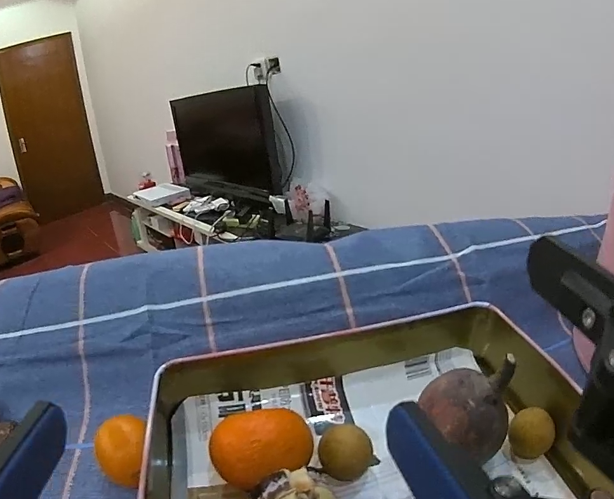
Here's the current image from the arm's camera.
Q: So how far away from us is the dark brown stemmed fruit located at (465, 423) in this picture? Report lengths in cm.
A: Approximately 14.8 centimetres.
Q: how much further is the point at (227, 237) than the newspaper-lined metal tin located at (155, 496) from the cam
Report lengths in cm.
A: Looks like 128.6 centimetres.
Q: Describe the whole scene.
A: A tin lined with newspaper holds several fruits and sits on a blue cloth with pale stripes, with dark gripper parts at the edges of the view. Behind it, a room has a black television on a cluttered stand, a white wall and a brown door.
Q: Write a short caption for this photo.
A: Fruit in a newspaper-lined tin
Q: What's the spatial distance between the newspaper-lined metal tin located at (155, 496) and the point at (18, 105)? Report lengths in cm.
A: Just about 439.3 centimetres.
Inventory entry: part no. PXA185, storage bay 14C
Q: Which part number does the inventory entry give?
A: PXA185
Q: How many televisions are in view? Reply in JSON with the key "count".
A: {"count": 1}
